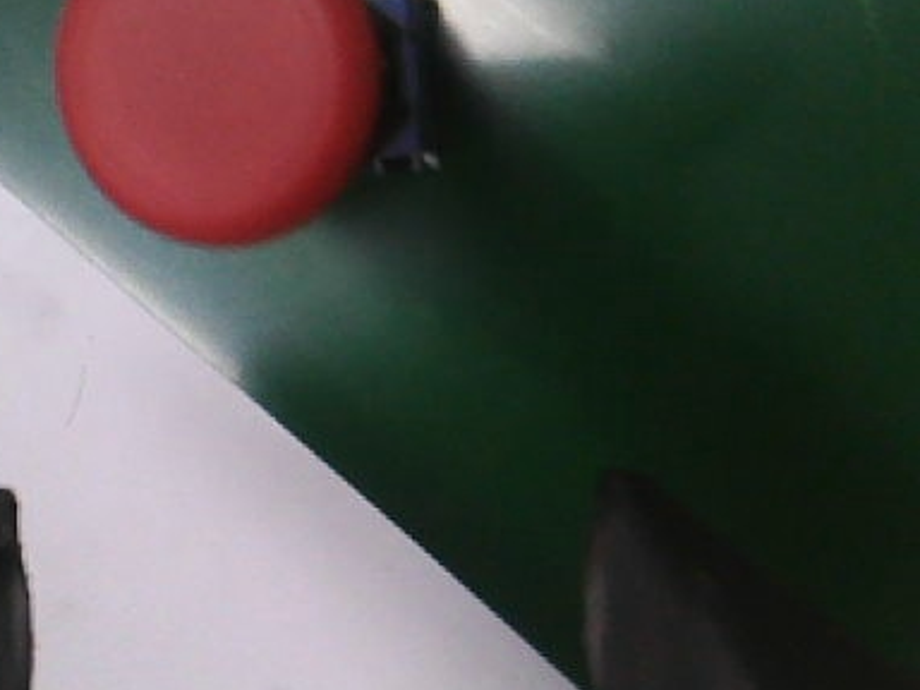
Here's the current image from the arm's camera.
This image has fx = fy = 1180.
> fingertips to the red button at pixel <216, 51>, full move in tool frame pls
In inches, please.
0.5 to the left; 1.8 up; 1.4 forward
